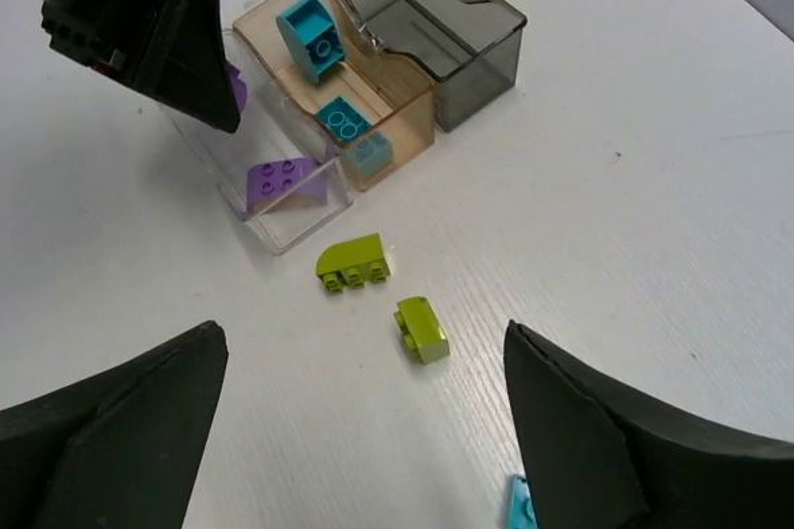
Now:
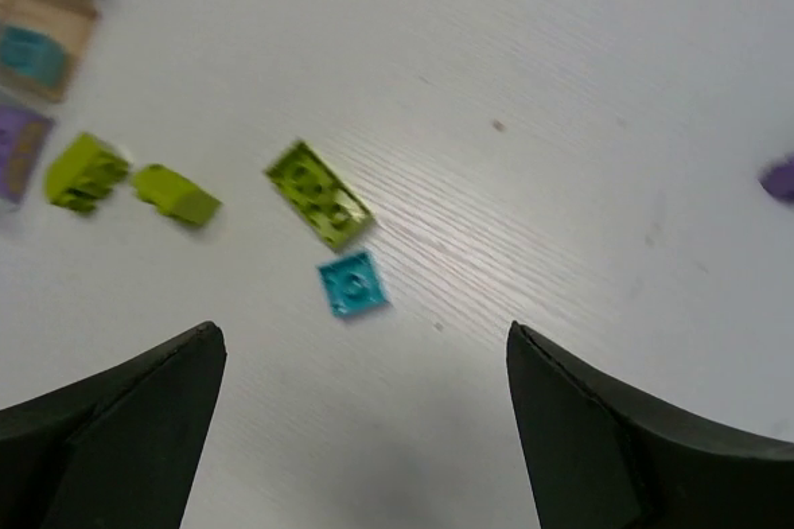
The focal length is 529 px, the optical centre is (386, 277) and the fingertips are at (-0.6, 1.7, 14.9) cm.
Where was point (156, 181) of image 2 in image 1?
[417, 312]
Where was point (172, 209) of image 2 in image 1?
[419, 347]
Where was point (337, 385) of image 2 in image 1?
out of view
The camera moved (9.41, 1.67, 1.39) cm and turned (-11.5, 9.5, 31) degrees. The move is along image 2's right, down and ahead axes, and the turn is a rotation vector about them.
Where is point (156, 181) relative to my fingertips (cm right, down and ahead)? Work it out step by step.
Match in image 1: (417, 312)
Lens distortion: small
Corrected for the turn = (417, 312) rotated by (11.5, -9.5, -31) degrees = (318, 212)
Parallax in x = 318 − 156 = 162 px
Pixels from centre = 318 − 386 = -68 px
Depth = (focal length × move right − pixels from centre × move ahead) / parallax = (529 × 9.41 − (-68) × 1.39) / 162 = (4977.89 − (-94.52)) / 162 = 5072.41 / 162 = 31.3 cm
Right of the camera = (x − centre x) × depth / focal length = (156 − 386) × 31.3 / 529 = -13.6 cm
Down from the camera = (y − centre y) × depth / focal length = (181 − 277) × 31.3 / 529 = -5.7 cm
Offset = (right, down, depth) − fingertips = (-13.6, -5.7, 31.3) − (-0.6, 1.7, 14.9) = (-13.0, -7.4, 16.4) cm
Between the fingers? no
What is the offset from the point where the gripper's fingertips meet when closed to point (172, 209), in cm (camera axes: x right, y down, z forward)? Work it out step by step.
Match in image 1: (419, 347)
Lens distortion: small
Corrected for the turn = (419, 347) rotated by (11.5, -9.5, -31) degrees = (338, 242)
Parallax in x = 338 − 172 = 166 px
Pixels from centre = 338 − 386 = -48 px
Depth = (focal length × move right − pixels from centre × move ahead) / parallax = (529 × 9.41 − (-48) × 1.39) / 166 = (4977.89 − (-66.72)) / 166 = 5044.61 / 166 = 30.4 cm
Right of the camera = (x − centre x) × depth / focal length = (172 − 386) × 30.4 / 529 = -12.3 cm
Down from the camera = (y − centre y) × depth / focal length = (209 − 277) × 30.4 / 529 = -3.9 cm
Offset = (right, down, depth) − fingertips = (-12.3, -3.9, 30.4) − (-0.6, 1.7, 14.9) = (-11.7, -5.6, 15.5) cm
Between the fingers? no
